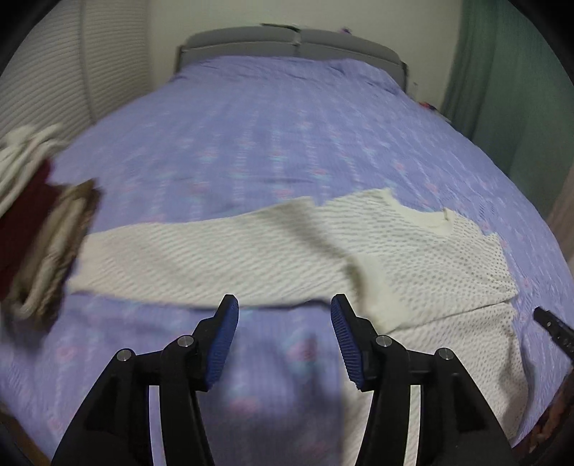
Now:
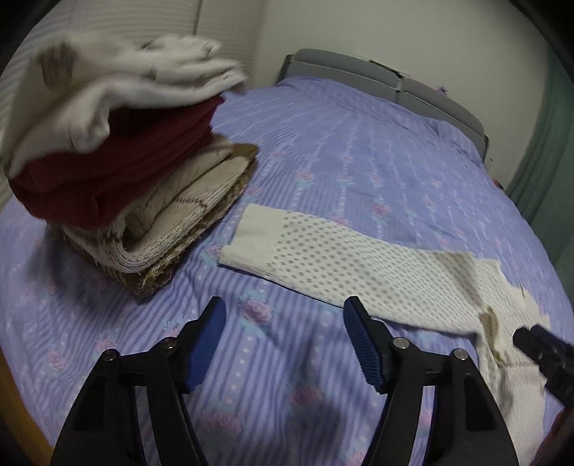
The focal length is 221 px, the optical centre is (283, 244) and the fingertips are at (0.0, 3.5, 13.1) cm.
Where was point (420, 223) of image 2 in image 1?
[251, 183]
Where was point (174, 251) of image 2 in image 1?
[47, 293]
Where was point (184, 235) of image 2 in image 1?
[49, 280]
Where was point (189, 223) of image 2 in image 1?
[47, 272]
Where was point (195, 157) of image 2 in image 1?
[48, 217]
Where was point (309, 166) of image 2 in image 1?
[141, 173]
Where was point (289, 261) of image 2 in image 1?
[106, 275]
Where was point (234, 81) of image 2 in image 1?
[43, 151]
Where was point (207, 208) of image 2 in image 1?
[57, 255]
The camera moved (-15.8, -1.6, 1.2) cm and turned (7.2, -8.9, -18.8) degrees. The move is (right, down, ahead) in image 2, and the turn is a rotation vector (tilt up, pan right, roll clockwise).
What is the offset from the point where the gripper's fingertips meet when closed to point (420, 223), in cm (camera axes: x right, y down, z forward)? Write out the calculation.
In image 1: (251, 183)
Lens distortion: too large to triangulate
Depth by eye ~ 24.8 cm
Right of the camera ~ 17.8 cm
Down from the camera ~ -2.7 cm
From the fingertips = (right, down, depth) - fingertips = (17.8, -2.7, 24.8) - (0.0, 3.5, 13.1) = (17.8, -6.2, 11.7) cm
Between the fingers? no
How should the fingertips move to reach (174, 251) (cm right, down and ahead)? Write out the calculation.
In image 1: (47, 293)
Lens distortion: too large to triangulate
Depth by eye ~ 14.5 cm
Right of the camera ~ -7.9 cm
Down from the camera ~ 0.5 cm
From the fingertips = (right, down, depth) - fingertips = (-7.9, 0.5, 14.5) - (0.0, 3.5, 13.1) = (-7.9, -3.0, 1.4) cm
Between the fingers? no
